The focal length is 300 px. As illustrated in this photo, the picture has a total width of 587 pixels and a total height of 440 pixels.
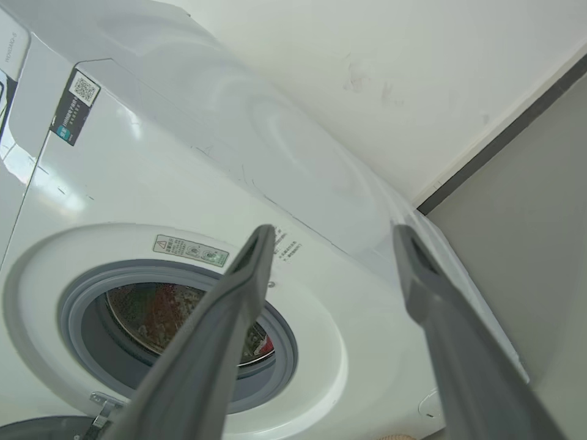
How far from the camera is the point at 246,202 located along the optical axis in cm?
30.9

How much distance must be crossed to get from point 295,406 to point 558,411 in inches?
16.49

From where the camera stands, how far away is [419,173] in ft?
2.99

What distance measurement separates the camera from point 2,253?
378 millimetres

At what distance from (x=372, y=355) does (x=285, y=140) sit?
13.70 inches

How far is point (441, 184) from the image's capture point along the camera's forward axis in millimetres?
904

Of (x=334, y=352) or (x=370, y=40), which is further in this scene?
(x=370, y=40)

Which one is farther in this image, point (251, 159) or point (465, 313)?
point (251, 159)

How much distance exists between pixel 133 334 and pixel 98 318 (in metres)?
0.10

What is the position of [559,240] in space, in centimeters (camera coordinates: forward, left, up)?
(54.4, -53.8, -4.2)

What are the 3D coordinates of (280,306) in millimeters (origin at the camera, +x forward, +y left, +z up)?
(409, 16, -115)

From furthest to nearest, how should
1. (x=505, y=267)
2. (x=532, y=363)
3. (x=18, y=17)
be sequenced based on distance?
(x=505, y=267) → (x=532, y=363) → (x=18, y=17)

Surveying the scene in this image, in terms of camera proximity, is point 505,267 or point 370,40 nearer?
point 505,267

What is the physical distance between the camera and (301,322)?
423 millimetres

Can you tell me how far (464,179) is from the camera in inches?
35.07

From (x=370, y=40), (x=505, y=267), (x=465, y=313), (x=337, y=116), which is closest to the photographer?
(x=465, y=313)

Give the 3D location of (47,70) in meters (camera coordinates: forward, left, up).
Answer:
(0.267, 0.204, 0.125)

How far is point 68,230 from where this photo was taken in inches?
13.92

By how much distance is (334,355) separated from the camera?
0.45 meters

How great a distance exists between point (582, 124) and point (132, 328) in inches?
43.00

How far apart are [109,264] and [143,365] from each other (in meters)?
0.28

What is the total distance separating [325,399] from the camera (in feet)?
1.66
